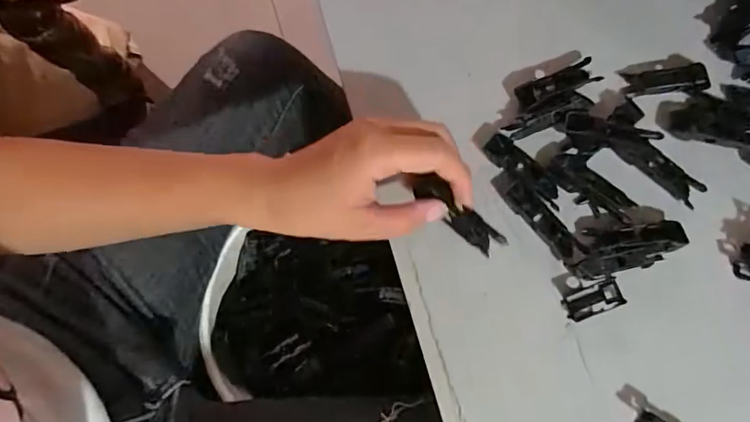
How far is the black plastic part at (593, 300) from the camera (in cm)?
32.2
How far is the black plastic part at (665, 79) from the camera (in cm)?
36.3
